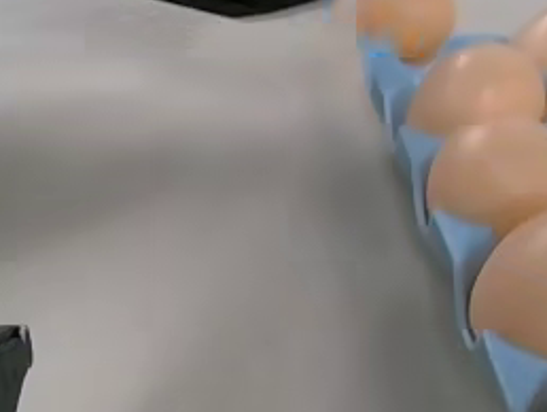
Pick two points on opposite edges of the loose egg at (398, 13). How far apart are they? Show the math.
Actual span: about 4.3 cm
Edges: (357, 13), (454, 13)
Apparent span = 454 - 357 = 97 px
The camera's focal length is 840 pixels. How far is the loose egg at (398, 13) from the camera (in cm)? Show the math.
Distance = focal length * actual span / apparent span = 840 * 4.3 / 97 = 37.2 cm
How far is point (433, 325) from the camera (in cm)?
23.1
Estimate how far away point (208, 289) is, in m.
0.240
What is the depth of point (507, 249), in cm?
19.1
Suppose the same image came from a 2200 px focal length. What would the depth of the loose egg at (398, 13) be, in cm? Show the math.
Distance = focal length * actual span / apparent span = 2200 * 4.3 / 97 = 97.5 cm
